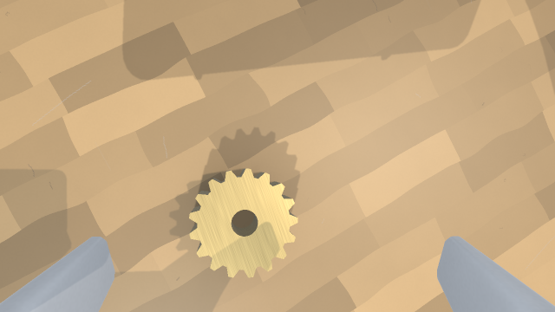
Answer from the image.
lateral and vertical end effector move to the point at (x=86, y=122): 85mm to the left and 8mm up
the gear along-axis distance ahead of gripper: 46mm
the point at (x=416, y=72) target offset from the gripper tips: 74mm to the right, 23mm up and 112mm forward
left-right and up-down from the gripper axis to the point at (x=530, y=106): 141mm to the right and 4mm up
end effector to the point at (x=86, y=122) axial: 76mm
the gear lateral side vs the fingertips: Left
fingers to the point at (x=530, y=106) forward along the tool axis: 114mm
